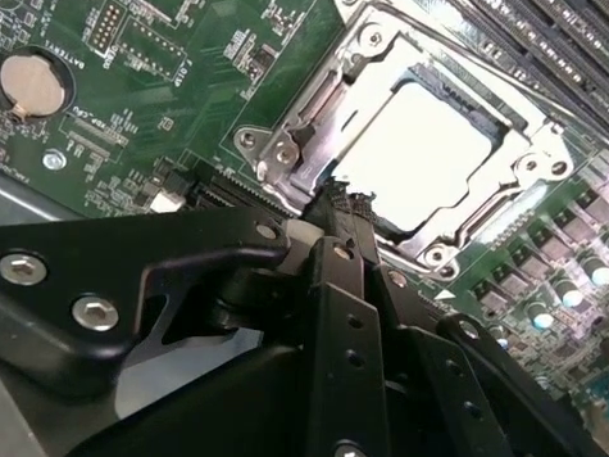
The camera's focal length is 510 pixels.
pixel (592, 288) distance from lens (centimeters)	20.6
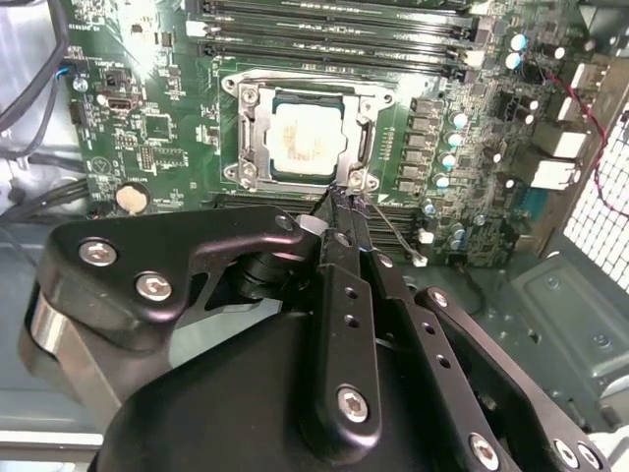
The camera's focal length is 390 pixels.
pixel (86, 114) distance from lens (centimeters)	23.5
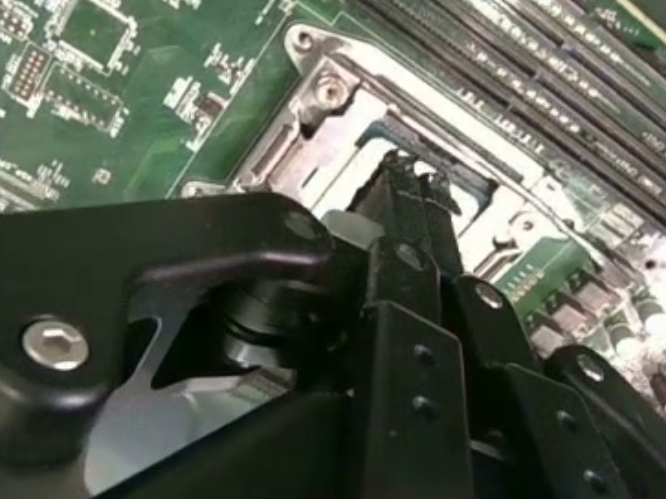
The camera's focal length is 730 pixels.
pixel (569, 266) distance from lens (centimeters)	22.3
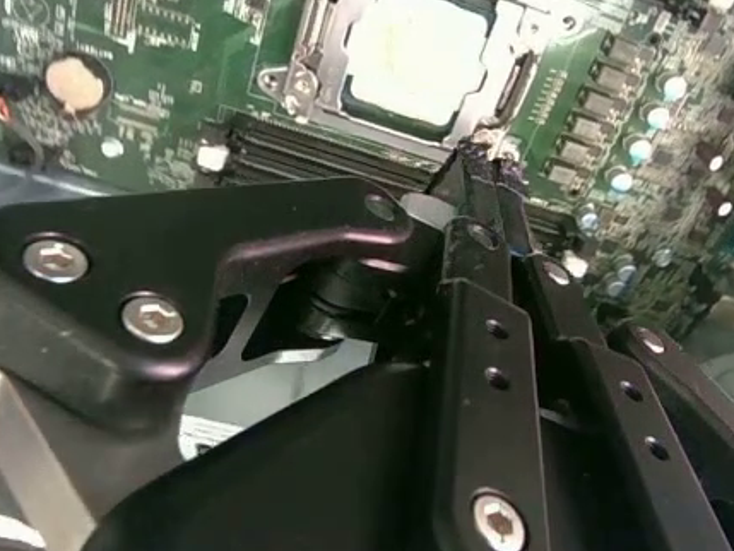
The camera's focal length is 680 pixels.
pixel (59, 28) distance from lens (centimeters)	24.3
